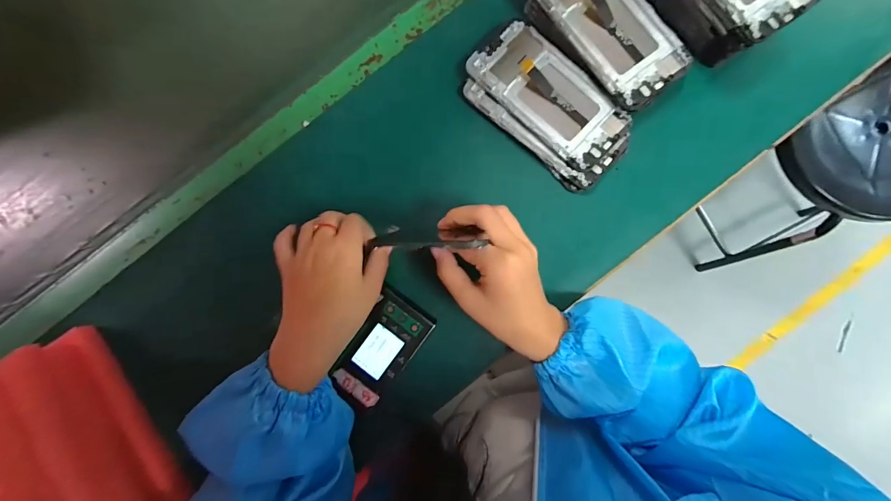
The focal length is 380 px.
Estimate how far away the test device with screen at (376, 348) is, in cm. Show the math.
Endpoints: (412, 302), (341, 397)
Actual span ≈ 11.0 cm
Apparent span = sqrt((412 - 341)^2 + (397 - 302)^2) = 119 px
Depth = focal length * actual span / apparent span = 380 * 11.0 / 119 = 35.1 cm
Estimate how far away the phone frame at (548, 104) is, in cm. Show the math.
Endpoints: (476, 49), (607, 165)
Actual span ≈ 16.7 cm
Apparent span = sqrt((607 - 476)^2 + (165 - 49)^2) = 175 px
Depth = focal length * actual span / apparent span = 380 * 16.7 / 175 = 36.3 cm
